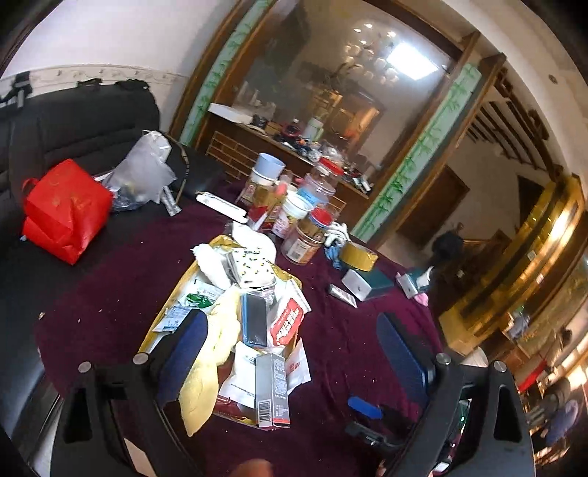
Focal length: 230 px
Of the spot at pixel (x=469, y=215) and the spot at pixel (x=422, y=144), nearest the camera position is the spot at pixel (x=422, y=144).
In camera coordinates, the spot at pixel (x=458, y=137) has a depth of 3 ft.
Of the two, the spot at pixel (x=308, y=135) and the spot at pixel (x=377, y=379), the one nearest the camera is the spot at pixel (x=377, y=379).
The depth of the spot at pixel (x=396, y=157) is 4 ft.
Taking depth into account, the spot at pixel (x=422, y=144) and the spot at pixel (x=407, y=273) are 3 ft apart.
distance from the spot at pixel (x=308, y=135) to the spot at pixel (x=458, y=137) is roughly 3 ft
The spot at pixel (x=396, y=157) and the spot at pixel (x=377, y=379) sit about 4 ft from each other.
